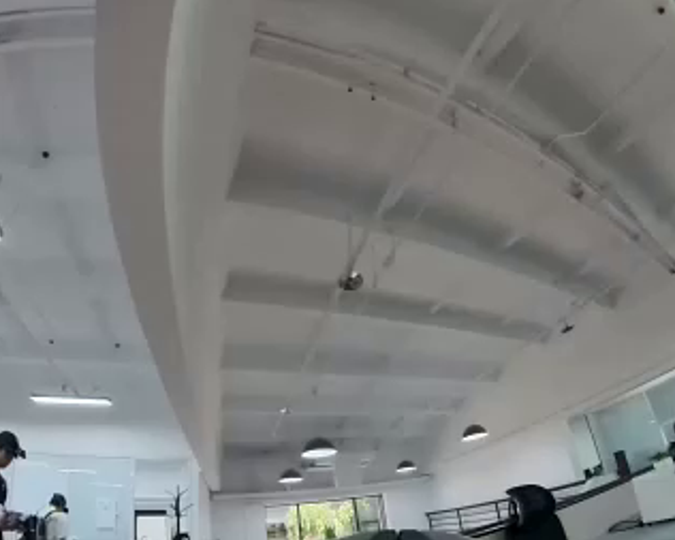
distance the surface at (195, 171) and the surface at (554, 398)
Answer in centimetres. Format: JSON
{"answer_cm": 574.7}
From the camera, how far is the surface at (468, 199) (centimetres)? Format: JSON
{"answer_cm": 291.9}
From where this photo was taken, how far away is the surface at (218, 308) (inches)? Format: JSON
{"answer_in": 143.6}
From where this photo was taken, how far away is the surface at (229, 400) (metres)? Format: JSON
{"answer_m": 4.989}
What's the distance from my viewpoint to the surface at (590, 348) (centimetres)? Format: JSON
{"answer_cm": 421.1}
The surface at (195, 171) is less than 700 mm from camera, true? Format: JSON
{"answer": false}
